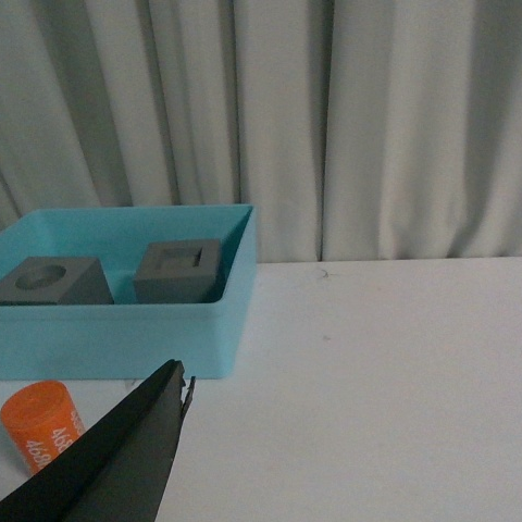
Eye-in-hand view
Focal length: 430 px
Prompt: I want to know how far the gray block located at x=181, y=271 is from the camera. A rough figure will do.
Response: 0.49 m.

